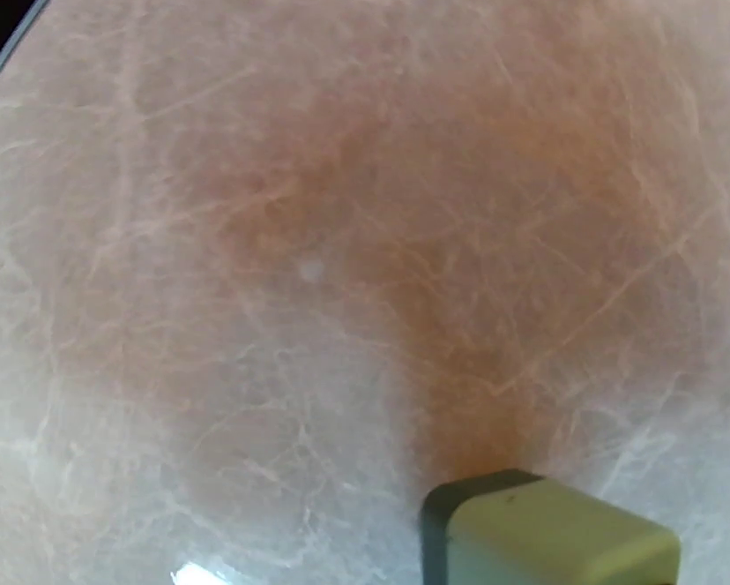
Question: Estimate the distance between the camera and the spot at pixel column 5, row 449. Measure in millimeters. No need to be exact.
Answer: 135 mm

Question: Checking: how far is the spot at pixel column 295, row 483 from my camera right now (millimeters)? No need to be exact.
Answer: 131 mm

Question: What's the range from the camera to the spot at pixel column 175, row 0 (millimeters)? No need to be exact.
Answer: 131 mm

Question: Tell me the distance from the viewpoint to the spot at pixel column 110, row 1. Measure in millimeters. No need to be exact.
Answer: 132 mm

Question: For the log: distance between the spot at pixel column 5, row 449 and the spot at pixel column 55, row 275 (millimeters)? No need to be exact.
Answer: 51 mm

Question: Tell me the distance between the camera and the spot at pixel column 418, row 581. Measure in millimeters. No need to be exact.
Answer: 130 mm

